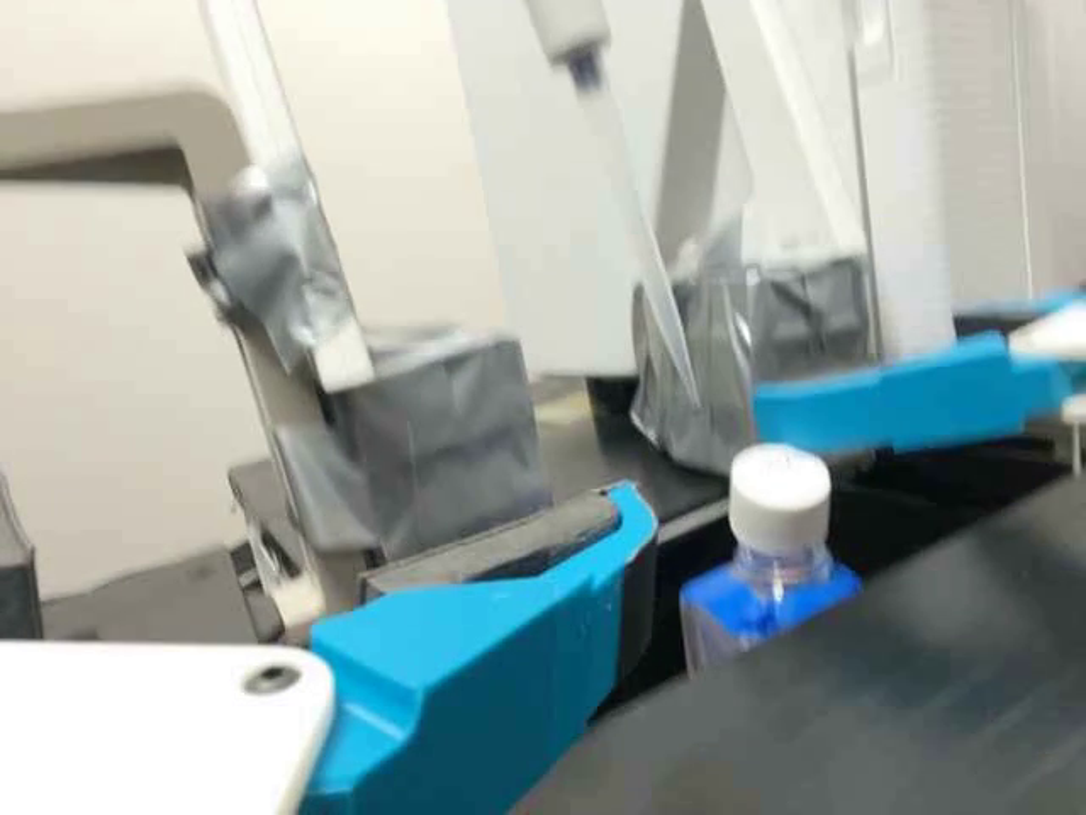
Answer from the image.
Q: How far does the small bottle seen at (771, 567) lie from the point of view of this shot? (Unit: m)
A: 0.306 meters
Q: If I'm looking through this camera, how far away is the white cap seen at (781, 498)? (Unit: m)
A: 0.286 meters
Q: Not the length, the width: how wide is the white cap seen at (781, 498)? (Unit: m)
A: 0.038 meters
